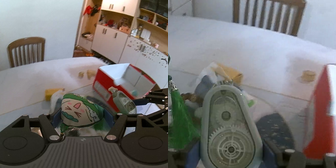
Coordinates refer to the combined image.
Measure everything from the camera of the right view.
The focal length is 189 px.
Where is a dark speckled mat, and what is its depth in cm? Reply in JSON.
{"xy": [275, 128], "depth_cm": 32.8}
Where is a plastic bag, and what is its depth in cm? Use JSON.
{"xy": [209, 78], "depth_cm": 32.8}
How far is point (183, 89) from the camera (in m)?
0.383
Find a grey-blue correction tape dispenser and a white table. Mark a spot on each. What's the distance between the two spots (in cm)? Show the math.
Grey-blue correction tape dispenser: at (228, 131), depth ≈ 13.5 cm
White table: at (237, 45), depth ≈ 51.8 cm
Gap across the image ≈ 17.5 cm
Depth gap = 51.8 − 13.5 = 38.3 cm
Total distance = √(gap across the image² + depth gap²) = √(17.5² + 38.3²) = 42.1 cm
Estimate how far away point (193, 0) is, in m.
1.233
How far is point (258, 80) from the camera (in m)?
0.418
